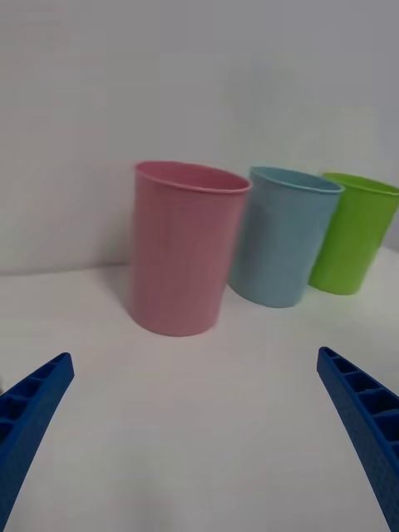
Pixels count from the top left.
Input: What is the true length of the pink bin, not its size in pixels, in centimetres? Answer in a sentence.
Output: End to end, the pink bin spans about 26.4 cm.
Input: Teleop here, how wide is the pink bin so I can set the jaws, in centimetres? Answer in a sentence.
Output: Side to side, the width of the pink bin is about 13.4 cm.
